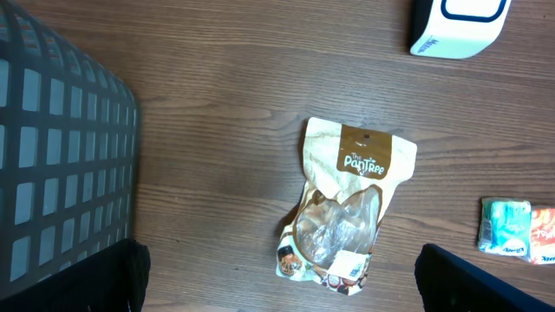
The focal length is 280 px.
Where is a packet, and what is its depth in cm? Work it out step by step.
Location: (359, 160)
Opposite edges: (327, 287), (364, 130)
Span in the image = √((364 − 327)² + (287 − 130)²) = 161 px
Actual span ≈ 21.3 cm
Depth = focal length × actual span ÷ span in the image = 280 × 21.3 ÷ 161 = 37.0 cm
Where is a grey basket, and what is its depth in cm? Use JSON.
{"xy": [70, 117], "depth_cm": 22.4}
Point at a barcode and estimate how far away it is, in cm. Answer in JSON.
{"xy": [355, 271], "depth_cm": 37.3}
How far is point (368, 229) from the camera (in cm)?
37.7
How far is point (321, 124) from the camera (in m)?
0.37
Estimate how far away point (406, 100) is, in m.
0.40
